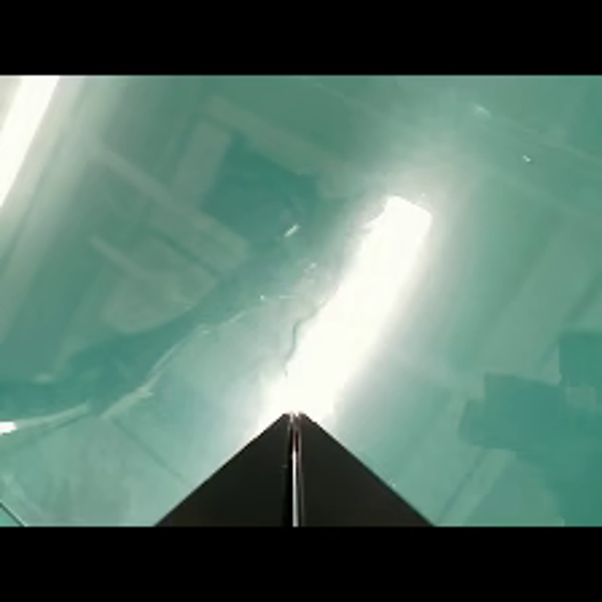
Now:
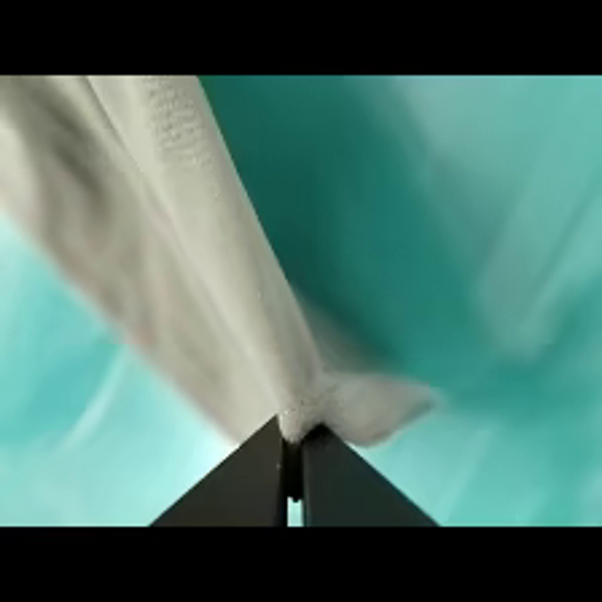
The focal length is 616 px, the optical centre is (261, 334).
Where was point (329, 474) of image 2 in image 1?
on the gripper
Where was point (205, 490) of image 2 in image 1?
on the gripper
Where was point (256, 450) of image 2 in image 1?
on the gripper
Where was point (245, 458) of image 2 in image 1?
on the gripper
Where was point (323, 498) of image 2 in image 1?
on the gripper
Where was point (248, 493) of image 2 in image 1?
on the gripper
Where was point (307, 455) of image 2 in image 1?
on the gripper
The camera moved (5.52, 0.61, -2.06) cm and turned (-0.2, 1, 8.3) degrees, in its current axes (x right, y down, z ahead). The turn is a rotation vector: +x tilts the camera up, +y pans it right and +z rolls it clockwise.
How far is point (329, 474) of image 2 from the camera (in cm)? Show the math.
Match in image 1: it moves with the camera, so can't triangulate
Depth ~ 12.5 cm
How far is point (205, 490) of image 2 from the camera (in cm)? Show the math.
Match in image 1: it moves with the camera, so can't triangulate
Depth ~ 11.9 cm
